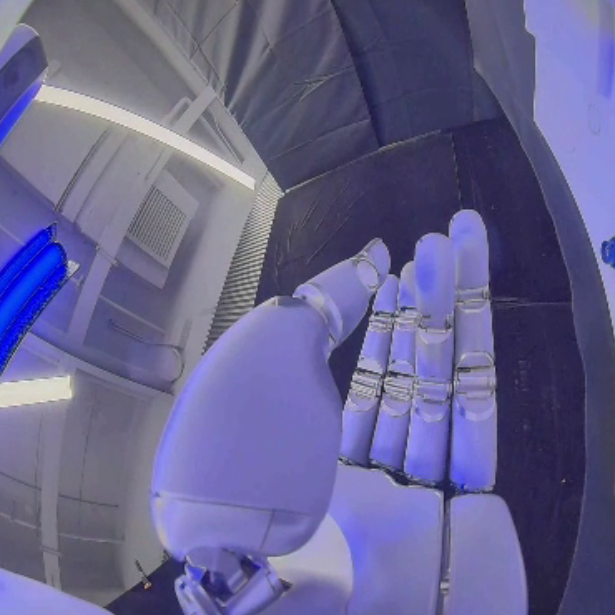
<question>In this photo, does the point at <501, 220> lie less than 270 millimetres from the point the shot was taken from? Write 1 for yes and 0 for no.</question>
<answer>0</answer>
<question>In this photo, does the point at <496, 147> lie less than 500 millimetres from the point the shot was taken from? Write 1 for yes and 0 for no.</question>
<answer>0</answer>
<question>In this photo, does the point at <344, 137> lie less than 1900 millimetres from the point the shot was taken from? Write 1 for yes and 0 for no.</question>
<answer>1</answer>
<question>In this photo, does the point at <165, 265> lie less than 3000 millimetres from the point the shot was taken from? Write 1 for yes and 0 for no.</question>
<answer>1</answer>
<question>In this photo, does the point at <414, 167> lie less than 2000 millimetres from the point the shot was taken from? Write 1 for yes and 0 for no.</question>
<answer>1</answer>
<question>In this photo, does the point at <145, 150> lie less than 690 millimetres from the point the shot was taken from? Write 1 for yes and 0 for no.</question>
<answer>0</answer>
